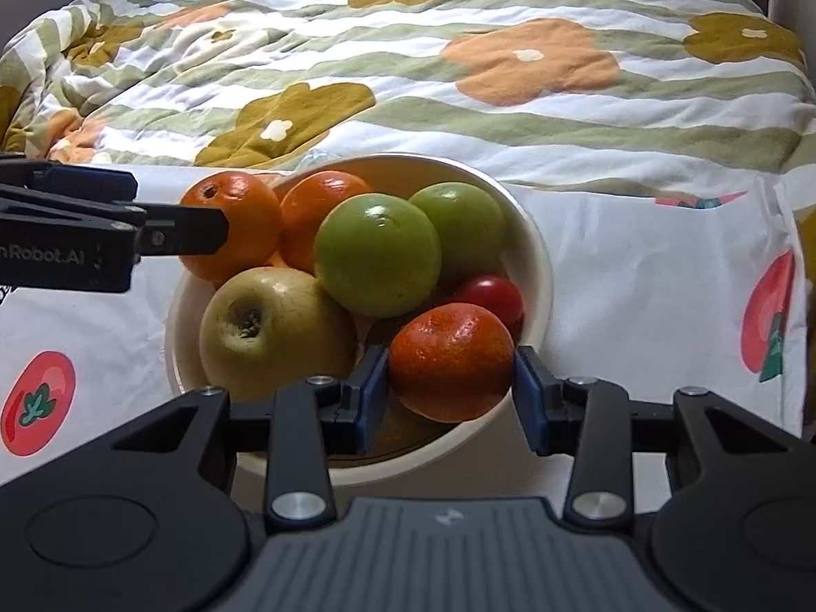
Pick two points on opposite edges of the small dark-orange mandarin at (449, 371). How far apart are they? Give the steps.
Physical span ≈ 3.3 cm
Edges: (447, 423), (454, 302)
Span in the image = √((454 - 447)² + (423 - 302)²) = 121 px
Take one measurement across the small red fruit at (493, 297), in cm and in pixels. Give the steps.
Physical span ≈ 3.1 cm
Edges: (464, 282), (524, 314)
Span in the image = √((524 - 464)² + (314 - 282)²) = 68 px
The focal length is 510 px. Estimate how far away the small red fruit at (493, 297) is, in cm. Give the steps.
Distance = focal length × physical span / span in the image = 510 × 3.1 / 68 = 23.2 cm
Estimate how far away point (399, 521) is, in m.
0.055
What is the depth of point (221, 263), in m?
0.229
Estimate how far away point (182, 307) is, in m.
0.252
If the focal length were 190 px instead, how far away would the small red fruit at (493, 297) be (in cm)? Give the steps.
Distance = focal length × physical span / span in the image = 190 × 3.1 / 68 = 8.7 cm
